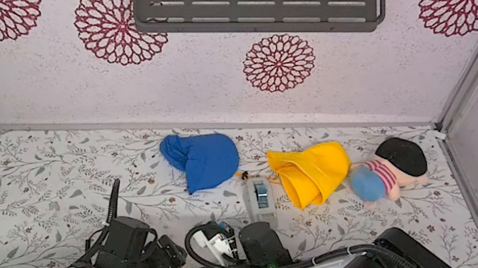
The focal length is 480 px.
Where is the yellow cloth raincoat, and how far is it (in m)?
(309, 174), 1.045 m
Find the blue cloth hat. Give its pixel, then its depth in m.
(206, 160), 1.122 m
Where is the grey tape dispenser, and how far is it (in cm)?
(261, 190), 105.0 cm
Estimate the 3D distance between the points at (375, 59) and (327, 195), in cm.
35.6
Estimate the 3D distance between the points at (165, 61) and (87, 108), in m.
0.25
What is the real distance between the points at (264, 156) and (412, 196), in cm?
35.0
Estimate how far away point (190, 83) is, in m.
1.19
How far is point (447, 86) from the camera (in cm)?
119.4
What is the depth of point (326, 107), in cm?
125.4
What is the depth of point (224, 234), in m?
0.89
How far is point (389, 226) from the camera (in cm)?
105.2
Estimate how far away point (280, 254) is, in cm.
80.8
